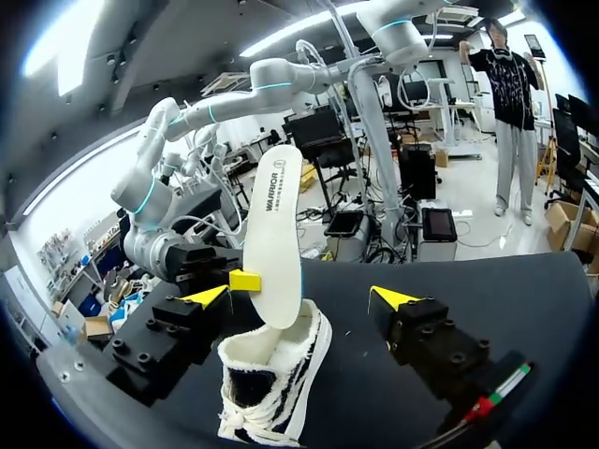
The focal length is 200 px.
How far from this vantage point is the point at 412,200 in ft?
3.902

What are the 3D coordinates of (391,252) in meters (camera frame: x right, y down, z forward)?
(0.557, 0.198, 1.123)

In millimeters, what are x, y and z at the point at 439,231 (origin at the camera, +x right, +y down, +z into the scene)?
(721, 60, 852)

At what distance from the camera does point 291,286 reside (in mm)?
220

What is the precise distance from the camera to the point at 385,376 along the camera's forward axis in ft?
0.560

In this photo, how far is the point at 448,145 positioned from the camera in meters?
2.561

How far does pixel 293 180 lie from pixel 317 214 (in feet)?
6.377

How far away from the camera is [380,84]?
2.439ft

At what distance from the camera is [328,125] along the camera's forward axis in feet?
4.791

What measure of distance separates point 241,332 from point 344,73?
1041 millimetres

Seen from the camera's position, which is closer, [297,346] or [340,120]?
[297,346]

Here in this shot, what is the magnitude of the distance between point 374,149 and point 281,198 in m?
0.810

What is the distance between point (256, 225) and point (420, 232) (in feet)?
3.262

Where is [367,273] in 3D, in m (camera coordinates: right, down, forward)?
(0.118, 0.096, 0.331)

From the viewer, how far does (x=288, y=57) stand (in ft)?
11.778

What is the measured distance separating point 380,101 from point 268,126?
6.096 meters

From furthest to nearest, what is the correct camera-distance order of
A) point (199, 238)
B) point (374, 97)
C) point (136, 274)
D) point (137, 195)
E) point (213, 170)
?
1. point (199, 238)
2. point (213, 170)
3. point (136, 274)
4. point (374, 97)
5. point (137, 195)

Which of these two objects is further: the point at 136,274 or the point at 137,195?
the point at 136,274

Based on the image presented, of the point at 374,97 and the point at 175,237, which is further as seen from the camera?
the point at 374,97

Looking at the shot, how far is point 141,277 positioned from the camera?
0.982 metres

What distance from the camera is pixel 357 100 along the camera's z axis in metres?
0.757

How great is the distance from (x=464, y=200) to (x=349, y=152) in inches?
54.80

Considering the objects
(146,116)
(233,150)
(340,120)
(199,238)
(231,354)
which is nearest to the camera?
(231,354)
